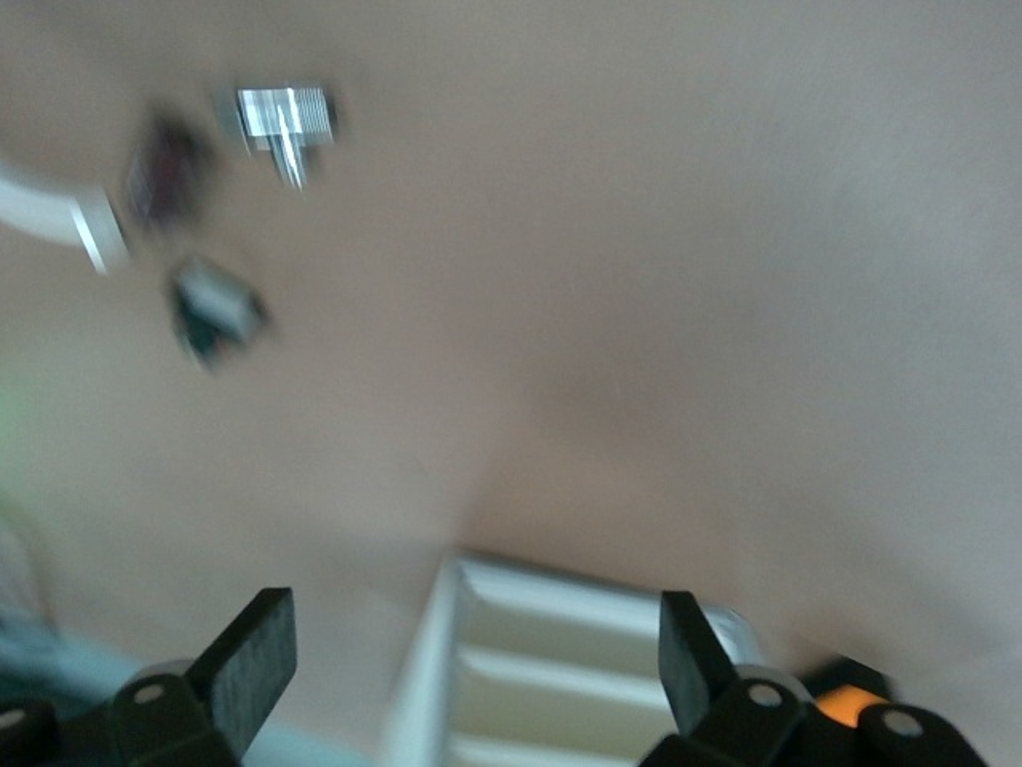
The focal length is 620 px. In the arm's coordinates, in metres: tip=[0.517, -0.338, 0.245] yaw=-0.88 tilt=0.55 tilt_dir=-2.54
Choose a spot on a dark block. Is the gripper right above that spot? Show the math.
Dark block: at (168, 158)
Where the gripper would land: (516, 245)
Error right in the image ≈ -0.182 m
Error up in the image ≈ 0.058 m
Image right, in the arm's axes = (cos(yaw), sin(yaw)) = (cos(-0.88), sin(-0.88)) = (0.637, -0.771)
Image up, in the arm's axes = (-sin(yaw), cos(yaw)) = (0.771, 0.637)
Move = error right × image right + error up × image up = -0.182 × (0.637, -0.771) + 0.058 × (0.771, 0.637) = (-0.071, 0.177) m
Target = tip + move = (0.517, -0.338) + (-0.071, 0.177) = (0.446, -0.161) m
Length of the move = √((-0.071)² + 0.177²) = 0.191 m
Lined up (within 0.02 m)? 0.191 ≥ 0.02, so no
